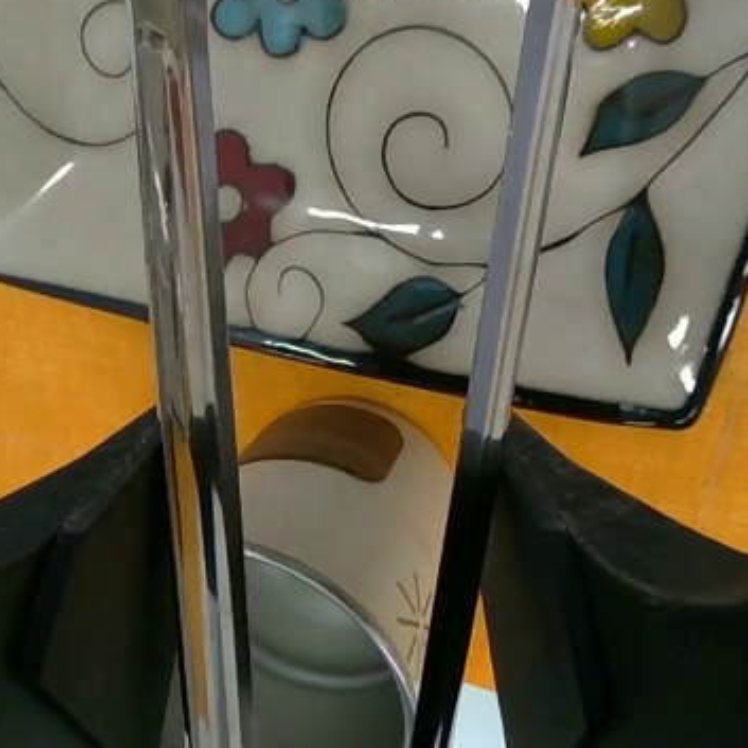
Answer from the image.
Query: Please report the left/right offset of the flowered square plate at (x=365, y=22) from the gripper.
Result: right 0.006m
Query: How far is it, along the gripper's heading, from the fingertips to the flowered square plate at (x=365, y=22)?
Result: 0.095m
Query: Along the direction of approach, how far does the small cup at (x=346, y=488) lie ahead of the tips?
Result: 0.011m
